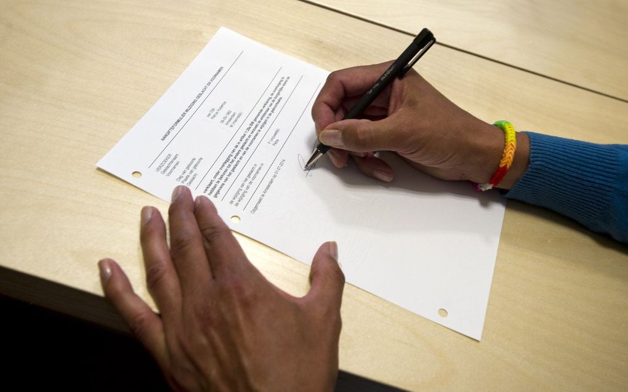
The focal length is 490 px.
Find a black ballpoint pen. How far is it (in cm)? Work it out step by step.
Pixel: (384, 82)
Edge pixels: (305, 168), (431, 31)
Size in the image = sqrt((431 - 305)^2 + (168 - 31)^2) = 186 px
True size: about 13.5 cm
Distance = focal length * true size / size in the image = 490 * 13.5 / 186 = 35.6 cm
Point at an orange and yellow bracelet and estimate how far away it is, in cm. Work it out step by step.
Pixel: (505, 156)
Edge pixels: (491, 189), (511, 124)
Size in the image = sqrt((511 - 491)^2 + (189 - 124)^2) = 68 px
True size: about 5.1 cm
Distance = focal length * true size / size in the image = 490 * 5.1 / 68 = 36.8 cm
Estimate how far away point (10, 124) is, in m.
0.341
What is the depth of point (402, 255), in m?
0.334
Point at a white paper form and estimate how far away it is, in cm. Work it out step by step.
Pixel: (305, 210)
Edge pixels: (160, 100), (490, 285)
Size in the image = sqrt((490 - 160)^2 + (285 - 100)^2) = 378 px
True size: about 27.2 cm
Distance = focal length * true size / size in the image = 490 * 27.2 / 378 = 35.3 cm
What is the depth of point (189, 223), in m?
0.308
